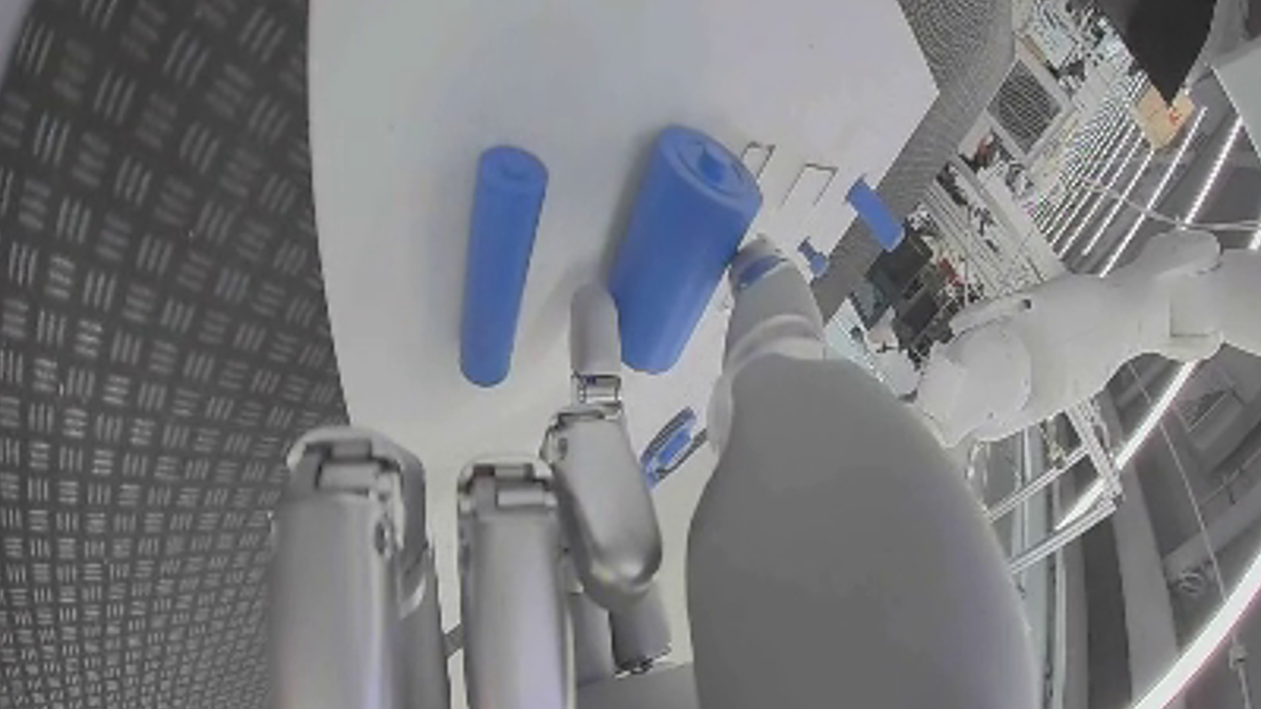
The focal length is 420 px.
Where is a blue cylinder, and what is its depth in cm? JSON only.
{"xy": [509, 184], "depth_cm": 7.0}
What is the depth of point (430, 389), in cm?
10.9
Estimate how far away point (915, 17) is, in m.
0.162
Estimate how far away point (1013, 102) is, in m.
1.693
